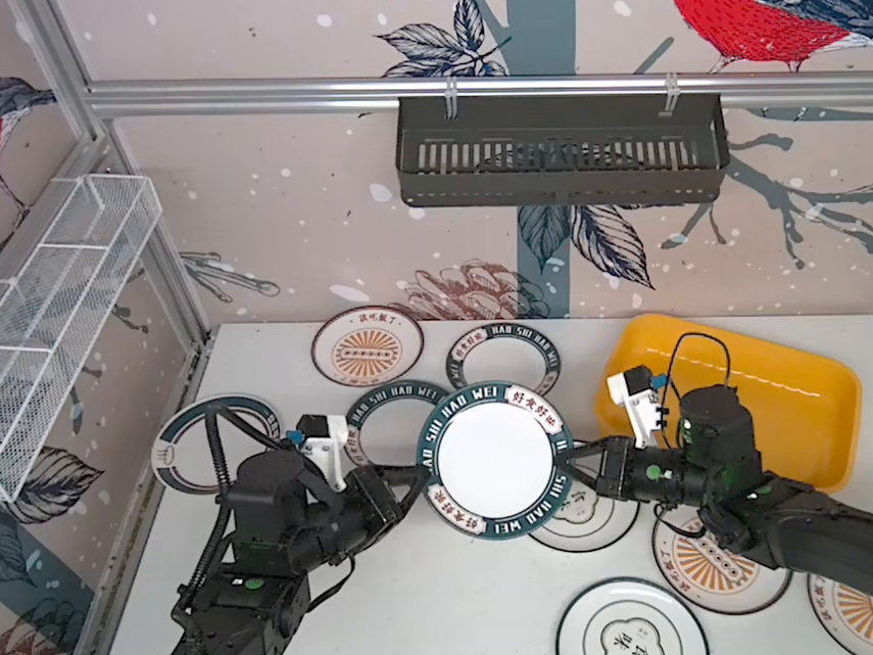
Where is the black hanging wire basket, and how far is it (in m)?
(453, 155), 0.946 m
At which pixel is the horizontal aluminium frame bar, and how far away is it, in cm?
(96, 85), 93.5 cm
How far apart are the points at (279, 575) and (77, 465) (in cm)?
48.1
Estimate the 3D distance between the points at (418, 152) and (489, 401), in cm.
34.2
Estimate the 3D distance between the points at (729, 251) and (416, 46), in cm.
56.3
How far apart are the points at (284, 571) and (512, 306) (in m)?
0.69
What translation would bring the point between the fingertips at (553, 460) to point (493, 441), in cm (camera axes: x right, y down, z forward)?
-6.9, -2.1, -0.1
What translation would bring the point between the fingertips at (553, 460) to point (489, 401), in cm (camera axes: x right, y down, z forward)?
-7.4, -6.8, 0.7
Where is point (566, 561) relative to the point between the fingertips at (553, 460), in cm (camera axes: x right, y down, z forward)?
2.2, 14.1, 10.7
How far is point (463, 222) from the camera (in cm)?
112.7
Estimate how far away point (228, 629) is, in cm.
57.3
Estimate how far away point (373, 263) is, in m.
1.18
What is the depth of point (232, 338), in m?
1.23
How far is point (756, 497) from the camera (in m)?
0.69
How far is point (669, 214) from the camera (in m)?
1.12
